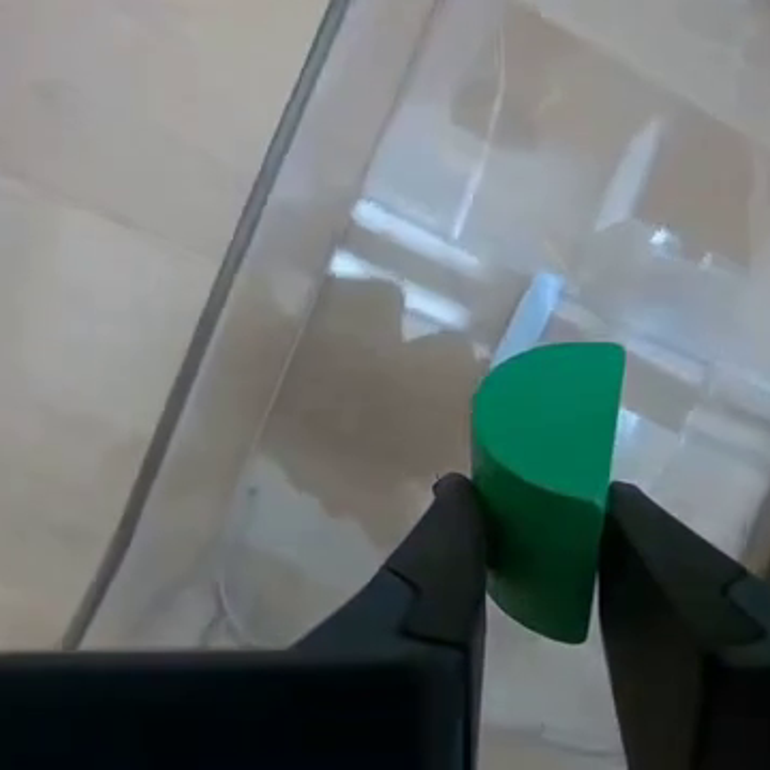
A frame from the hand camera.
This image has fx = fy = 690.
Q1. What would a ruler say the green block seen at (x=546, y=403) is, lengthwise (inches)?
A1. About 1.8 inches.

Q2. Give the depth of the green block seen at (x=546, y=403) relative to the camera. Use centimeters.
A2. The depth is 10.7 centimeters.

